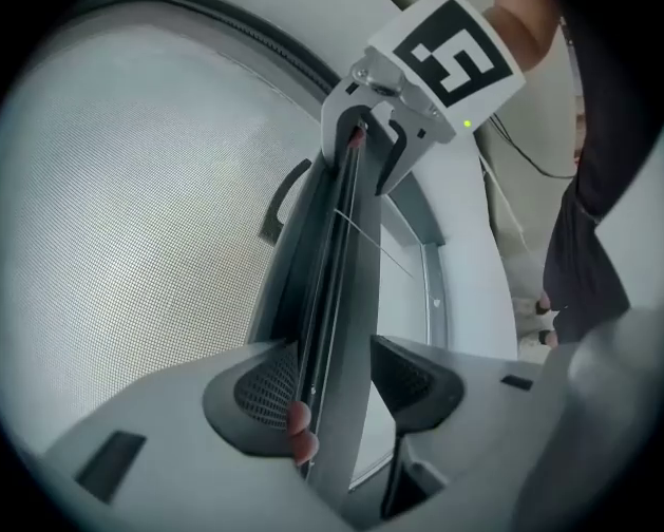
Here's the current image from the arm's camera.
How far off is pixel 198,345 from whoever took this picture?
Depth: 11 cm.
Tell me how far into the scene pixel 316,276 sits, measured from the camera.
I'd estimate 13 cm.
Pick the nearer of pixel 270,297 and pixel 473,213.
Pixel 270,297, I think.
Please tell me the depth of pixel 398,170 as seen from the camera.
Somewhere near 15 cm.
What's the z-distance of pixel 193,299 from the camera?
12 cm from the camera.
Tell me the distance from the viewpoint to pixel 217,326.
Roughly 13 cm.
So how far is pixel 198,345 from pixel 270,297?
They're about 9 cm apart.
